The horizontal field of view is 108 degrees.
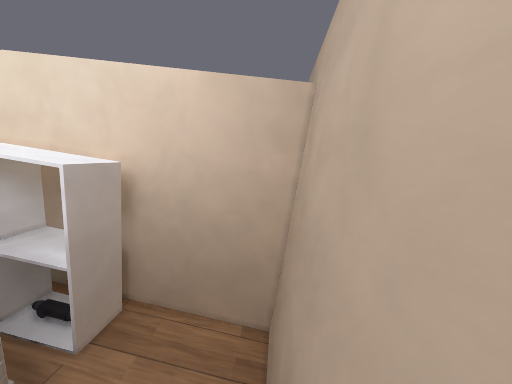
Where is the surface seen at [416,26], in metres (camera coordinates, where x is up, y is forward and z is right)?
(0.218, 0.245, 0.211)

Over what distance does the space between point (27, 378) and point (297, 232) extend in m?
1.70

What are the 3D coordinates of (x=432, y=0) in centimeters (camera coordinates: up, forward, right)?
(22.9, 22.2, 21.1)

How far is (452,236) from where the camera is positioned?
152mm

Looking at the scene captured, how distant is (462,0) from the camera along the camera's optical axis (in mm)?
180

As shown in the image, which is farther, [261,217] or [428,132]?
[261,217]

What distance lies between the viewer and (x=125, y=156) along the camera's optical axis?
137.2 centimetres

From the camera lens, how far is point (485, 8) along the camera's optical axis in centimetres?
15.6

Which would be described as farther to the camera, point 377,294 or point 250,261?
point 250,261

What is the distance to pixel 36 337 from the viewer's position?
1.21m

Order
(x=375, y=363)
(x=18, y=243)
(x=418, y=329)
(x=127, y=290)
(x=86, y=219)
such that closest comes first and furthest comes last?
(x=418, y=329), (x=375, y=363), (x=86, y=219), (x=18, y=243), (x=127, y=290)

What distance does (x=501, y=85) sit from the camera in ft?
0.44

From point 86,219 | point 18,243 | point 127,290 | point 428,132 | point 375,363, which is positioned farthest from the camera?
point 127,290

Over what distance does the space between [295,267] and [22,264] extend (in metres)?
1.93

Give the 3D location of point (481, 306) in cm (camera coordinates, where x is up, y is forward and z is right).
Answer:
(-7.7, 12.5, 15.1)

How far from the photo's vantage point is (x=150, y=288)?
1571mm

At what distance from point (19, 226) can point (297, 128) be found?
2.01 m

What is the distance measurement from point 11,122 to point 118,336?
180.9 cm

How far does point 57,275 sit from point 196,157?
1.73m

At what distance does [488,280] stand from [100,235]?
1.59 meters

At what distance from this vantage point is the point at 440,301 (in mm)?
153

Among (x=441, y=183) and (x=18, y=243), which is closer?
(x=441, y=183)

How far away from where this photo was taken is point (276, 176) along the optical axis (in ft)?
4.14
